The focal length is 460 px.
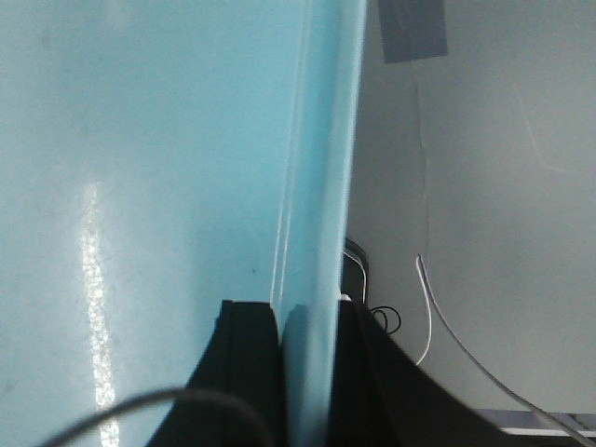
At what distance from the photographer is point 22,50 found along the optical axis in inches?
6.68

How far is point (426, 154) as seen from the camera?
1044 millimetres

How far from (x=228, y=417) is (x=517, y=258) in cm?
109.6

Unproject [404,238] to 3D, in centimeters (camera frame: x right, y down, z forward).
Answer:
(25.4, 7.2, 108.6)

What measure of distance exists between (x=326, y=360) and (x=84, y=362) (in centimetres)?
12.6

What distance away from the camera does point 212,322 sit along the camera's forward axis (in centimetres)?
17.6

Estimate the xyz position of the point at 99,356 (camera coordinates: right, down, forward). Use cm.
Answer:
(-7.5, 5.6, 17.4)

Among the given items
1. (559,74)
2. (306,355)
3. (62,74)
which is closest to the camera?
(306,355)

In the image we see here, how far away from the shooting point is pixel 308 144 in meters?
0.152

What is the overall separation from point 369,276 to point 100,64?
3.593ft

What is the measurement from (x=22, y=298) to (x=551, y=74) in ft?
3.669

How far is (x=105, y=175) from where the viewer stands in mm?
171

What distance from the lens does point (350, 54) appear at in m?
0.122

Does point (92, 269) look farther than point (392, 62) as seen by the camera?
No

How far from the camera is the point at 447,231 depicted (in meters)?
1.045

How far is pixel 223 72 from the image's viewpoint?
17.4 centimetres

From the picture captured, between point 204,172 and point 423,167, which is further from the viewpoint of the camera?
point 423,167

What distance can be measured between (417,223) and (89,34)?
975 mm

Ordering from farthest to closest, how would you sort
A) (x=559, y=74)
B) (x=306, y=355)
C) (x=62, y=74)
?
(x=559, y=74) → (x=62, y=74) → (x=306, y=355)

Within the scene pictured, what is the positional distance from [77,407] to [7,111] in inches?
4.56

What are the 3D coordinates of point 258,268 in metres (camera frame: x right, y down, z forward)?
(-0.015, 0.023, 0.177)

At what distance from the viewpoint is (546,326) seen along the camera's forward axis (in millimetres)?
1086
